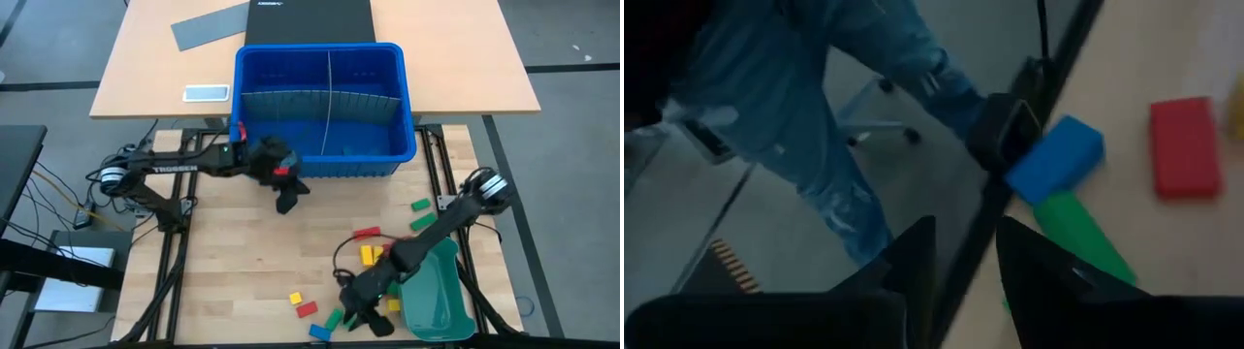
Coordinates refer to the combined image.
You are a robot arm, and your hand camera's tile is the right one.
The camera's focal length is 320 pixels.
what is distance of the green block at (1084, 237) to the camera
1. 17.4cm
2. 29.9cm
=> 1
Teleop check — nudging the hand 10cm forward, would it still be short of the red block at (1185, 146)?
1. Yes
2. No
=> 2
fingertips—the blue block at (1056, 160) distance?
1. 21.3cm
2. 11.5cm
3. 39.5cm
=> 2
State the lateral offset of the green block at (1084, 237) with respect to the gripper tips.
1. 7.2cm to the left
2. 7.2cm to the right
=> 2
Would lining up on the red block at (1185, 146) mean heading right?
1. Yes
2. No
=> 1
